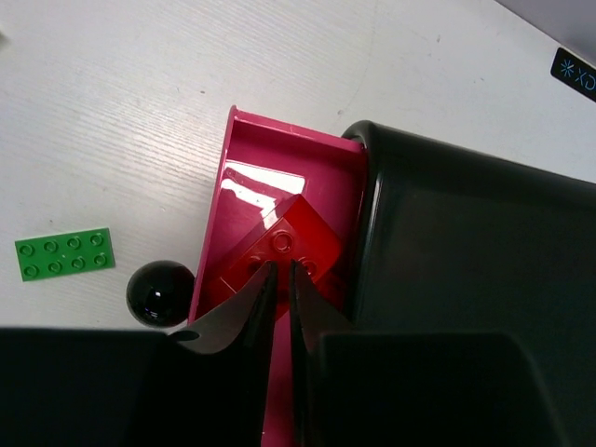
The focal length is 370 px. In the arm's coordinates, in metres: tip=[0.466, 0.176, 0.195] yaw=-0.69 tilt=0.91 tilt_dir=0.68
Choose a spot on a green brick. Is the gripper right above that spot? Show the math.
Green brick: pixel (48, 256)
Spot straight below the gripper: (240, 246)
Gap right in the picture ≈ -0.148 m
Gap up in the picture ≈ -0.008 m
Picture right, in the arm's axes = (cos(yaw), sin(yaw)) = (cos(-0.69), sin(-0.69)) = (0.771, -0.637)
Picture up, in the arm's axes = (-sin(yaw), cos(yaw)) = (0.637, 0.771)
Move = gap right × picture right + gap up × picture up = -0.148 × (0.771, -0.637) + (-0.008) × (0.637, 0.771) = (-0.119, 0.088) m
Target = tip + move = (0.466, 0.176) + (-0.119, 0.088) = (0.347, 0.264) m
Distance to move = √((-0.119)² + 0.088²) = 0.148 m
Lined up (within 0.02 m)? 0.148 ≥ 0.02, so no
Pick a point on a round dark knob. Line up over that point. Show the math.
Round dark knob: pixel (160, 288)
Spot straight below the gripper: (240, 246)
Gap right in the picture ≈ -0.049 m
Gap up in the picture ≈ -0.009 m
Picture right, in the arm's axes = (cos(yaw), sin(yaw)) = (cos(-0.69), sin(-0.69)) = (0.771, -0.637)
Picture up, in the arm's axes = (-sin(yaw), cos(yaw)) = (0.637, 0.771)
Move = gap right × picture right + gap up × picture up = -0.049 × (0.771, -0.637) + (-0.009) × (0.637, 0.771) = (-0.044, 0.024) m
Target = tip + move = (0.466, 0.176) + (-0.044, 0.024) = (0.422, 0.200) m
Distance to move = √((-0.044)² + 0.024²) = 0.050 m
Lined up before the move (within 0.02 m)? 0.050 ≥ 0.02, so no
